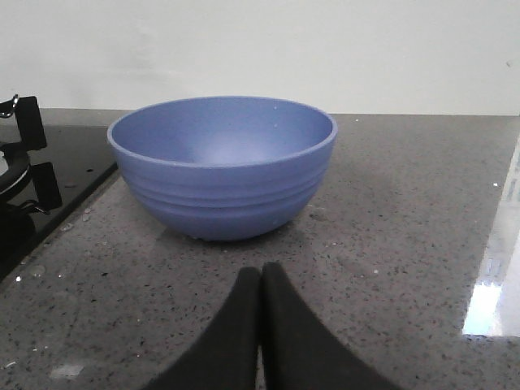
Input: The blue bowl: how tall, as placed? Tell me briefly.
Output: It stands 7.5 centimetres high.
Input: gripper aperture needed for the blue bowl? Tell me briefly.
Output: Looks like 12.0 centimetres.
